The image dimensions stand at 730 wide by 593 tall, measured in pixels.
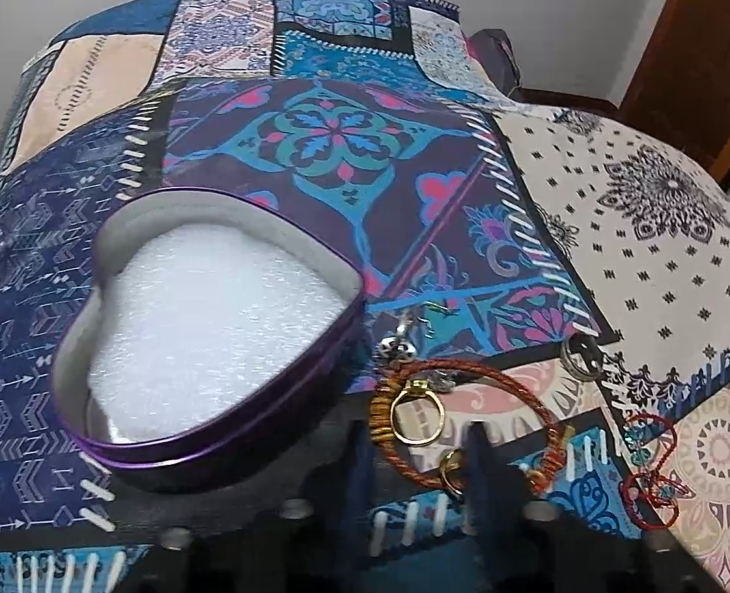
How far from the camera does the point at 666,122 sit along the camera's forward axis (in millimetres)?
1396

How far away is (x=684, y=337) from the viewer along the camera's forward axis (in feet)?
0.480

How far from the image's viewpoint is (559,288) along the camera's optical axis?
6.90 inches

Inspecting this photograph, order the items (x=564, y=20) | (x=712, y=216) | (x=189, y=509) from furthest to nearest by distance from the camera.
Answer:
(x=564, y=20), (x=712, y=216), (x=189, y=509)

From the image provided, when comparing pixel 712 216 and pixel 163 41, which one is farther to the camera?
pixel 163 41

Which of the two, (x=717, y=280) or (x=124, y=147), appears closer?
(x=717, y=280)

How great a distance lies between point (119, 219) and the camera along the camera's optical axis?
0.126 m

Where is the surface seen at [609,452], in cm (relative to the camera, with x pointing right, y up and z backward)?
(9.3, -5.9, -12.4)

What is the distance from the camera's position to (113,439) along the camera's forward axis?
8.9cm

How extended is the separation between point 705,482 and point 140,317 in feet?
0.734

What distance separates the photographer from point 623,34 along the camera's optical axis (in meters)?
1.378

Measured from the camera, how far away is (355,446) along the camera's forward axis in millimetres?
103

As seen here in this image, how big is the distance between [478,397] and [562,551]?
0.080 m

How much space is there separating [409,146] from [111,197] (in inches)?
6.30

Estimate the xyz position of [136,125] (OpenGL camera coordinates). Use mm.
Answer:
(-137, 102, -192)

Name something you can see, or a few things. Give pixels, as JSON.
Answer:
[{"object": "orange bracelet", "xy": [540, 420]}]

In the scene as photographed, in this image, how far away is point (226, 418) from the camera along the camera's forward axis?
0.089m

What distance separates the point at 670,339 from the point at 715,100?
186.4cm
